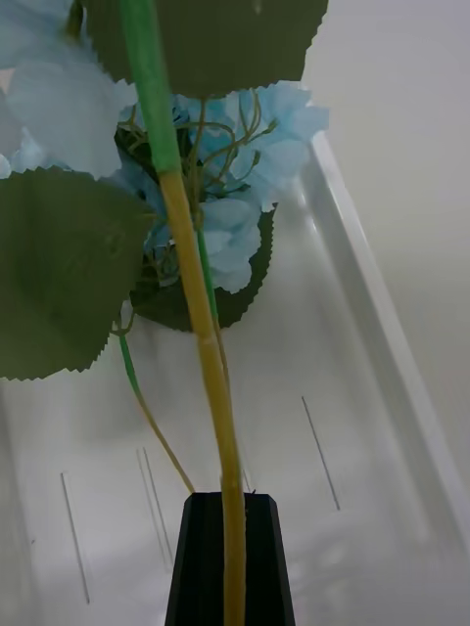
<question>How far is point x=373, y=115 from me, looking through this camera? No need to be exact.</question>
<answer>32 cm</answer>
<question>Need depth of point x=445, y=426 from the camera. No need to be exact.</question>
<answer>27 cm</answer>
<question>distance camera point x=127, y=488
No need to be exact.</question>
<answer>24 cm</answer>
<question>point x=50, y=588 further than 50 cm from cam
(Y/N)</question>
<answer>N</answer>
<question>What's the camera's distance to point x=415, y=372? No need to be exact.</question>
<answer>24 cm</answer>
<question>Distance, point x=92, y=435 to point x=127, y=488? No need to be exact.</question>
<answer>4 cm</answer>
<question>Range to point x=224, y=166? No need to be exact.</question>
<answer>21 cm</answer>
